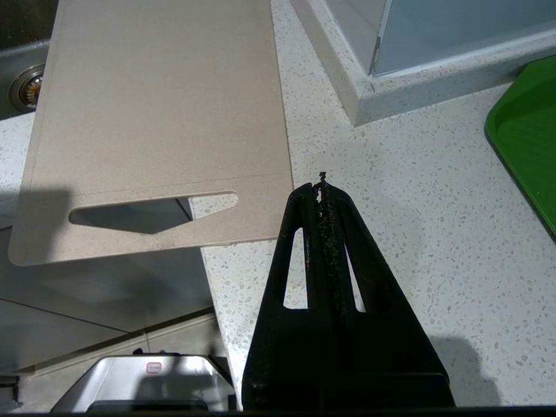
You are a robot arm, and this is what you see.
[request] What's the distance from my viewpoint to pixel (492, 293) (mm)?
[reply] 306 mm
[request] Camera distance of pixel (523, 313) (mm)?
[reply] 299 mm
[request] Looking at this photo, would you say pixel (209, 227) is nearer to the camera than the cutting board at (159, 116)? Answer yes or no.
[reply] yes
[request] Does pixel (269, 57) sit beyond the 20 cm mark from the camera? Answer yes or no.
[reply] yes
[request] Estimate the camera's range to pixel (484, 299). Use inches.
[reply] 12.0 in
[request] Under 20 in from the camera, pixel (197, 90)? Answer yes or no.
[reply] yes
